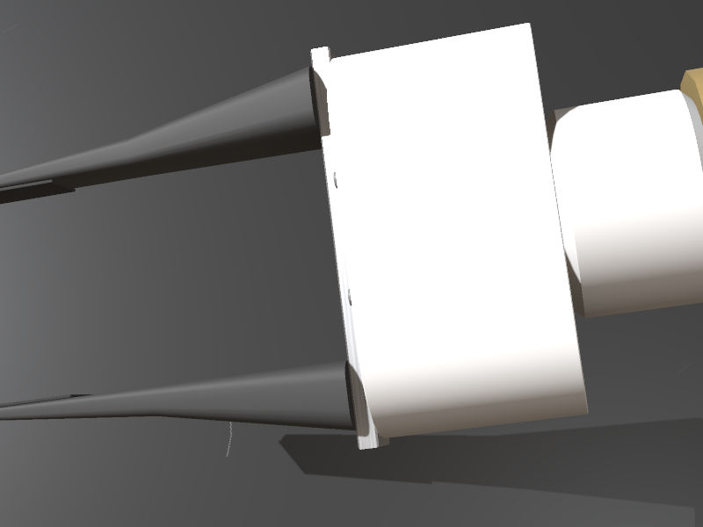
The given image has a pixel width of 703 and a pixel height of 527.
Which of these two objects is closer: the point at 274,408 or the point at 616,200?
the point at 616,200

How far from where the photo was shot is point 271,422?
1.065 ft

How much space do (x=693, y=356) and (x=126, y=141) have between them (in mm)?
285

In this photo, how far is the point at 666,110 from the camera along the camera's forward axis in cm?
30.2

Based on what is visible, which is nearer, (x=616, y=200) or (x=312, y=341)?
(x=616, y=200)

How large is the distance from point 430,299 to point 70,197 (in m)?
0.248

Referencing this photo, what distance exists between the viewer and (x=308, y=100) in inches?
12.95

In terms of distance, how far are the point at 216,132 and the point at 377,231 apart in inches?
2.43

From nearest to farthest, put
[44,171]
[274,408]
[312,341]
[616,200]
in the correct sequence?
1. [616,200]
2. [274,408]
3. [44,171]
4. [312,341]

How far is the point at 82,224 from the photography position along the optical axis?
498 mm

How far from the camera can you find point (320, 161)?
52.1 centimetres

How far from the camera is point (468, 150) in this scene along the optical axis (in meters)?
0.309

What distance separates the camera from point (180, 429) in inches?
18.49

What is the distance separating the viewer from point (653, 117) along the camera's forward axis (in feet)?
0.988

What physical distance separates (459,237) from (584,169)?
3.8 centimetres

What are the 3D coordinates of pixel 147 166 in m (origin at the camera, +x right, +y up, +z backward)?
(-0.063, 0.030, -0.349)

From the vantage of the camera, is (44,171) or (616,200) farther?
(44,171)

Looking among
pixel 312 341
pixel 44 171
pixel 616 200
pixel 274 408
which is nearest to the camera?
pixel 616 200

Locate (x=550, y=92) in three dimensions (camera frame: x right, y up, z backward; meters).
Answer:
(0.097, 0.083, -0.547)

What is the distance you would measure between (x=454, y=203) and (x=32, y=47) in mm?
295

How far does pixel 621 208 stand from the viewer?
294mm

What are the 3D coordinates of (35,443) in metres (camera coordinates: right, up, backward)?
(-0.129, -0.074, -0.461)
